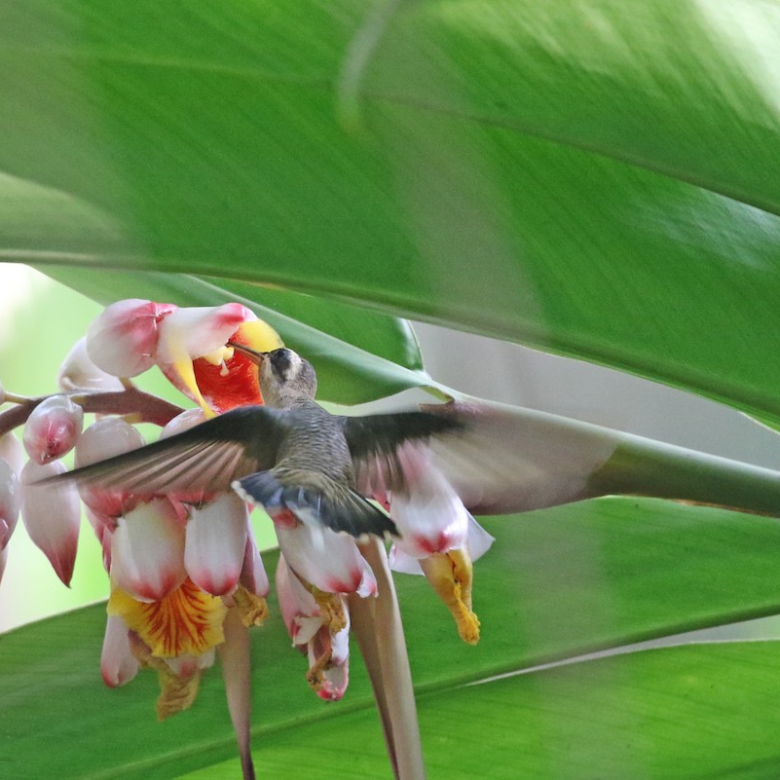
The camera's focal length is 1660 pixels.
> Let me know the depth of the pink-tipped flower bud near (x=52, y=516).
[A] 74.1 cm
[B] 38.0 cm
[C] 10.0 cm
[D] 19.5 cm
B
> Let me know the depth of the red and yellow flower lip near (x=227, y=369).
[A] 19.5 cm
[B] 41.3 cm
B
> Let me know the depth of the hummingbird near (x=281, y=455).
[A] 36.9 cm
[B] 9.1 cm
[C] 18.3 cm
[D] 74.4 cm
A
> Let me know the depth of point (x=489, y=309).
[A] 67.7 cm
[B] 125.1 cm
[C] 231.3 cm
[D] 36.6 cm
D
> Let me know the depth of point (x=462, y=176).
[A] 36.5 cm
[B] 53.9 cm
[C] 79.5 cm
A
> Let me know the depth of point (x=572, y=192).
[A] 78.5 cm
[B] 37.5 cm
B
